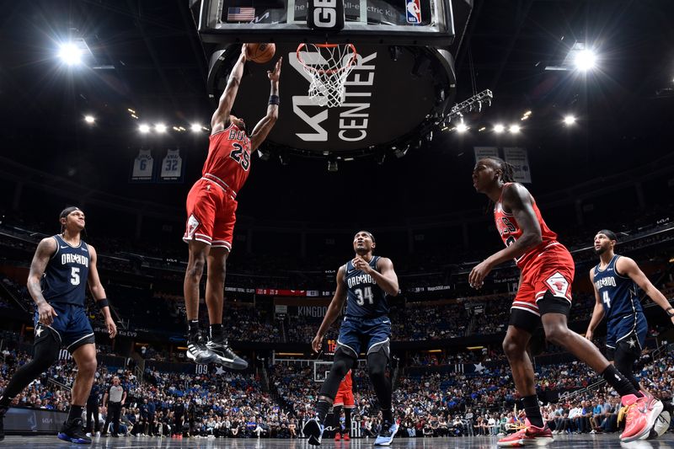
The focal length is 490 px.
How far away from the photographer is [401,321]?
109ft

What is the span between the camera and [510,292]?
32344 mm

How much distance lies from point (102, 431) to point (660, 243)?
2677 centimetres

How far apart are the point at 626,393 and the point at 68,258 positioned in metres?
5.36

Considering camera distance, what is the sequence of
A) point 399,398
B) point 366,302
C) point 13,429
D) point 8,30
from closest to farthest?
point 366,302 < point 13,429 < point 8,30 < point 399,398

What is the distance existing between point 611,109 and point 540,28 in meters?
8.50

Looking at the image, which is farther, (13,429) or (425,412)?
(425,412)

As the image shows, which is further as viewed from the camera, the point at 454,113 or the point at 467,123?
the point at 467,123

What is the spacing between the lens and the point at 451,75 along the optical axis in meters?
8.99

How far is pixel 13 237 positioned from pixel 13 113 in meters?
6.88

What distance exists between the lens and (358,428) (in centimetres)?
1973

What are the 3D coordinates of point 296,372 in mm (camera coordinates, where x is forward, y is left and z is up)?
(29609, 2465, -8946)

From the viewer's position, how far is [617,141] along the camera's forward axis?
26.2 meters

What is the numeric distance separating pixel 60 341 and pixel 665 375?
18775 mm

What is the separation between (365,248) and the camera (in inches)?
222

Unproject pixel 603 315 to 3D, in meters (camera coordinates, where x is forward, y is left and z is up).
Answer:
(6.00, -3.26, -1.11)

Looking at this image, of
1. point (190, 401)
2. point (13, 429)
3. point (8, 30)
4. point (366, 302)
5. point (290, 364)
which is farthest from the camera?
point (290, 364)

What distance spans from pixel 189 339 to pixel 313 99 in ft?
23.8

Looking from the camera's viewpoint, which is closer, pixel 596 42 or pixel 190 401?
pixel 596 42

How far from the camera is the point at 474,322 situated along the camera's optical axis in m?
31.2

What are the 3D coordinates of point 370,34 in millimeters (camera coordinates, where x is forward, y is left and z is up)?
(4523, -307, 1755)

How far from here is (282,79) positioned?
10.6m

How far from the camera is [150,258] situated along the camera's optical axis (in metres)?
30.8
